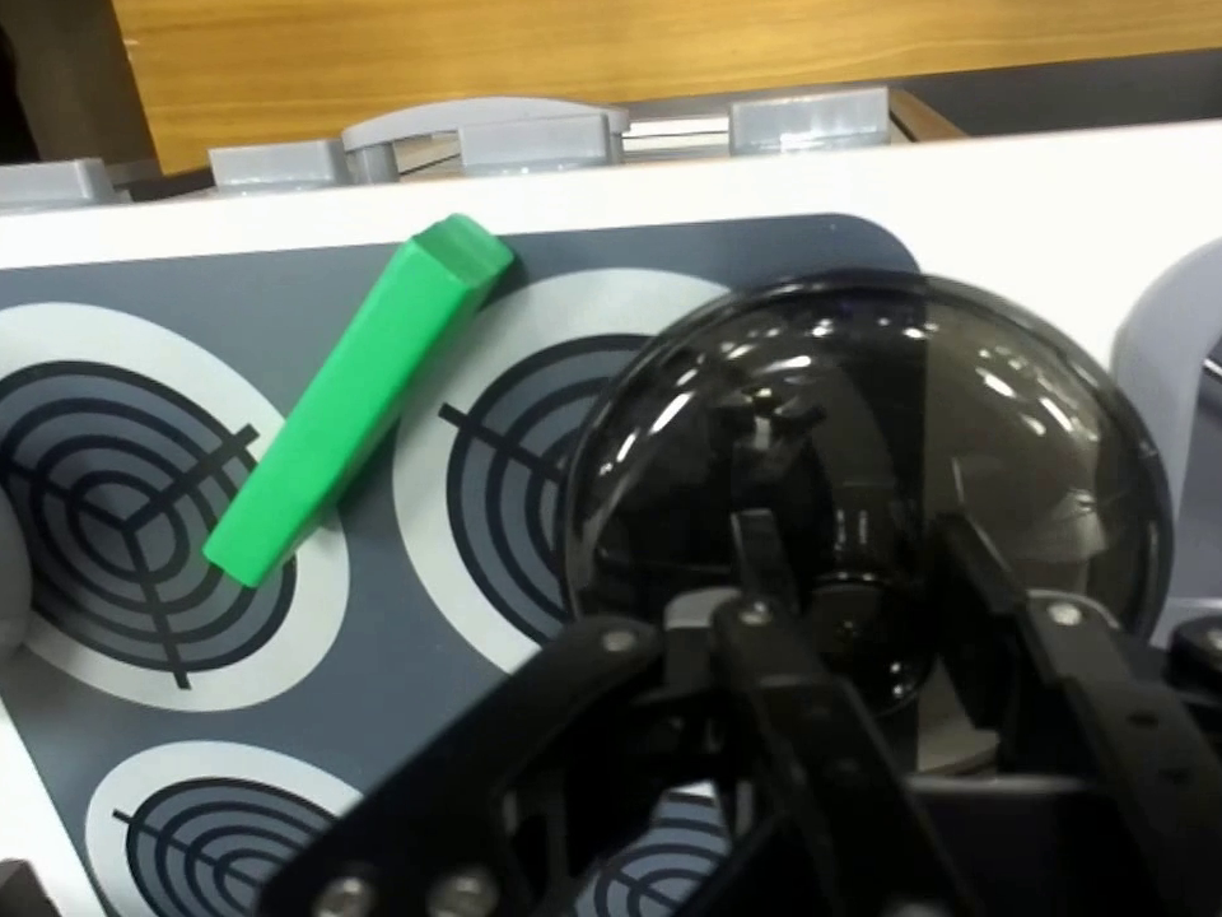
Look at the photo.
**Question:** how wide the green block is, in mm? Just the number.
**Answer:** 17

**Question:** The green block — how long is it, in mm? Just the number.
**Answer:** 93

